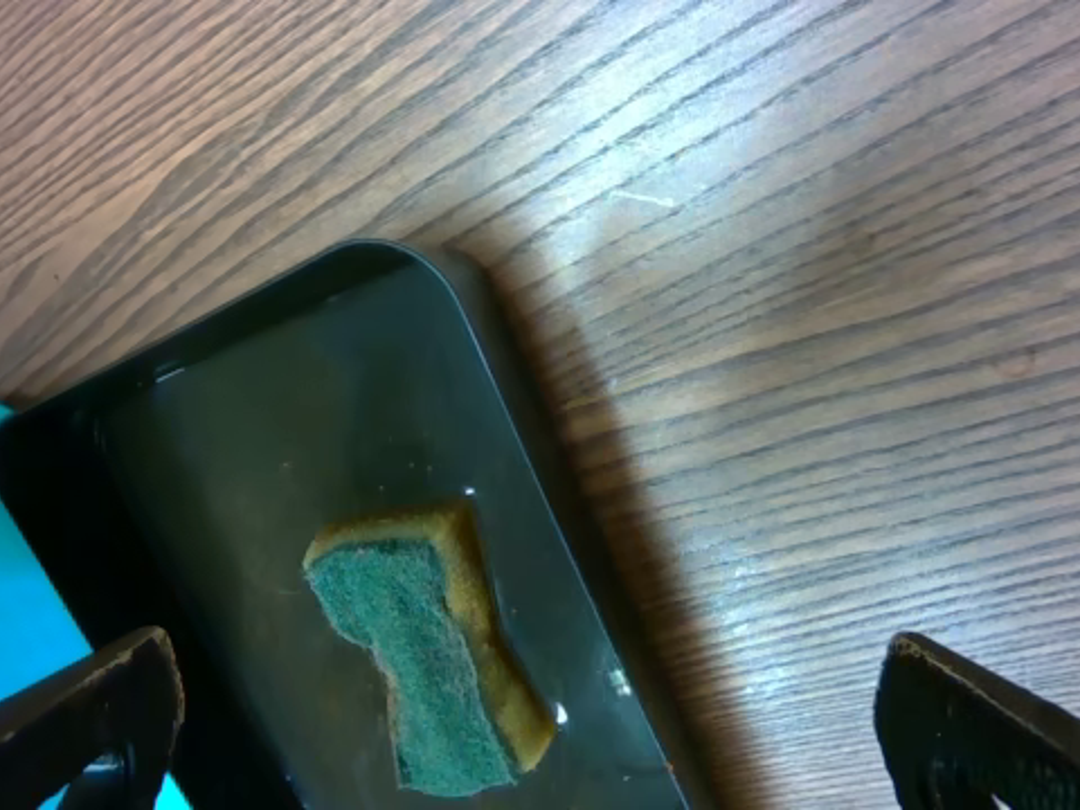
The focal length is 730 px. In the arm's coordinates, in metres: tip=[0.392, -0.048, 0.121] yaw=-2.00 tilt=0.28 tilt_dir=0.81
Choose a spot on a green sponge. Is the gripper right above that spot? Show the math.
Green sponge: pixel (424, 660)
Spot straight below the gripper: (643, 385)
Offset right in the picture ≈ -0.060 m
Offset up in the picture ≈ -0.087 m
Picture right, in the arm's axes = (cos(yaw), sin(yaw)) = (cos(-2.00), sin(-2.00)) = (-0.416, -0.909)
Picture up, in the arm's axes = (-sin(yaw), cos(yaw)) = (0.909, -0.416)
Move = offset right · picture right + offset up · picture up = -0.060 · (-0.416, -0.909) + (-0.087) · (0.909, -0.416) = (-0.054, 0.091) m
New position = tip + move = (0.392, -0.048) + (-0.054, 0.091) = (0.338, 0.043) m
Distance to move = √((-0.054)² + 0.091²) = 0.106 m
Lined up (within 0.02 m)? 0.106 ≥ 0.02, so no
